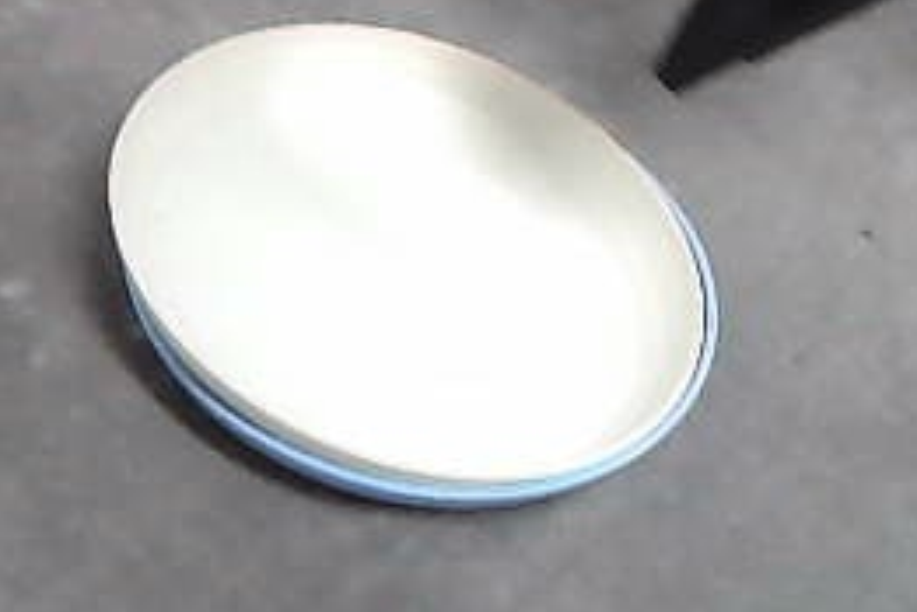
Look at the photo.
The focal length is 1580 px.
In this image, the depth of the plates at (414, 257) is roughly 552 mm.
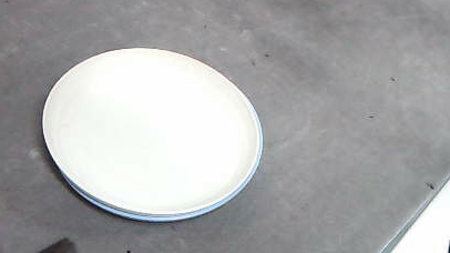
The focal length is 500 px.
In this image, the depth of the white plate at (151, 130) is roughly 509 mm.
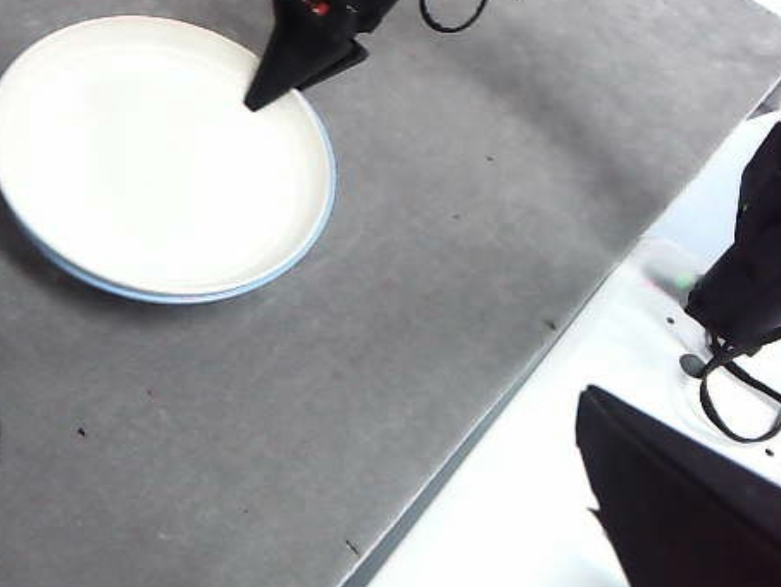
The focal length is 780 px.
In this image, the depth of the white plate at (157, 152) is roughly 515 mm.
